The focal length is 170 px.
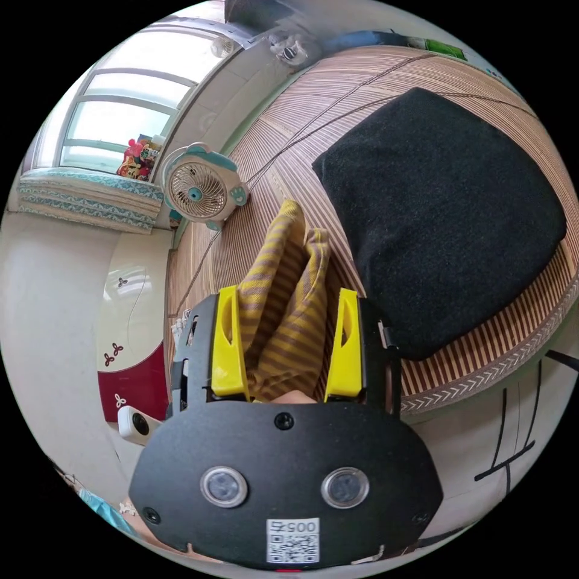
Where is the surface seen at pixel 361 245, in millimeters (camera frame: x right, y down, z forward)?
(120, -84, 271)

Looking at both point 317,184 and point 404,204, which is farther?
point 317,184

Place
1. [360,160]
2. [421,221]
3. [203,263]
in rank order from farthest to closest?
[203,263] > [360,160] > [421,221]

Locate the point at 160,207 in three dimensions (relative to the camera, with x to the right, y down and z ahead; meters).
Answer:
(-1.614, -1.063, 1.545)

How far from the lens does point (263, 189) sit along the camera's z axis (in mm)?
599

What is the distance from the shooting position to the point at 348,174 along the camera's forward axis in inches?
10.88

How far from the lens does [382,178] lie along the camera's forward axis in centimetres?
24.1

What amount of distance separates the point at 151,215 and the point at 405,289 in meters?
2.546

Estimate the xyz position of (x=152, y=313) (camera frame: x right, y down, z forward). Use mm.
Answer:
(-1448, 203, 1393)

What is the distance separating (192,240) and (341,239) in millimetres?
1465

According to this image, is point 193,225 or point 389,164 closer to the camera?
point 389,164

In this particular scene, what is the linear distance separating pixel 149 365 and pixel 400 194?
1909 mm

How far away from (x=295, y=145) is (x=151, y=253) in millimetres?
2150

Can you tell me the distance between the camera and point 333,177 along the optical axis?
0.292 meters

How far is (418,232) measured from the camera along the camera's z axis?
207 mm

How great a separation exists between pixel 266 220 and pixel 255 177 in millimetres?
322

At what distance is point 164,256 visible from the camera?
69.77 inches

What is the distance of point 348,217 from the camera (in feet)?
0.928

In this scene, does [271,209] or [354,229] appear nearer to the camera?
[354,229]

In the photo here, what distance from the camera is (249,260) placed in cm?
60.7

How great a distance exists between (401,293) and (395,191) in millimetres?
177

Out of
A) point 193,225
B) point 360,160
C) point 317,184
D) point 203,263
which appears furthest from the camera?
point 193,225

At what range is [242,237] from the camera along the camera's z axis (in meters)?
0.662
